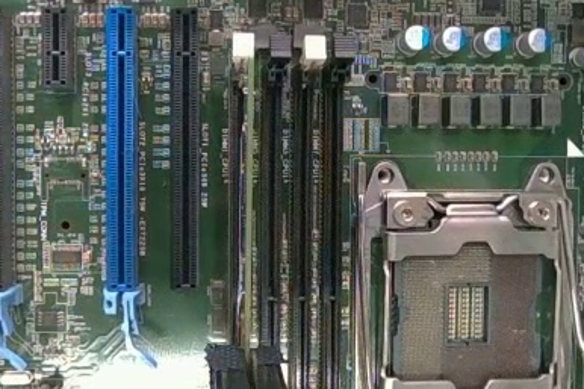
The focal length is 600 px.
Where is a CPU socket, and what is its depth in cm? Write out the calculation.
Position in the image: (466, 286)
Endpoints: (353, 307), (580, 311)
Span in the image = sqrt((580 - 353)^2 + (311 - 307)^2) = 227 px
Physical span: about 7.7 cm
Distance = focal length * physical span / span in the image = 600 * 7.7 / 227 = 20.4 cm
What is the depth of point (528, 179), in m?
0.203
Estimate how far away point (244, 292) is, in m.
0.196
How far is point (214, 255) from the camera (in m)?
0.199
